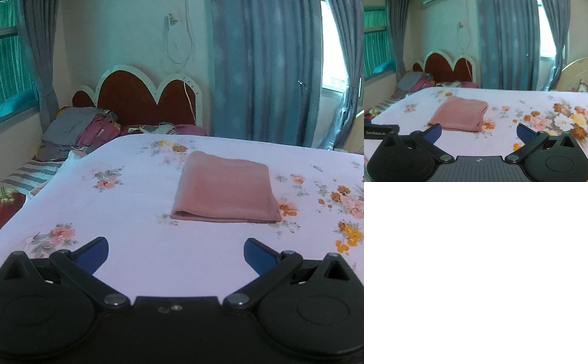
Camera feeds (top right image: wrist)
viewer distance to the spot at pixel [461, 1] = 147.8 cm.
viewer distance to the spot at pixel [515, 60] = 148.2 cm.
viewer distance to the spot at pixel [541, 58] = 142.5 cm.
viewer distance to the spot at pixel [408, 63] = 207.6 cm.
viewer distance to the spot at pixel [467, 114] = 53.0 cm.
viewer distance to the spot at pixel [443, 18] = 167.3 cm.
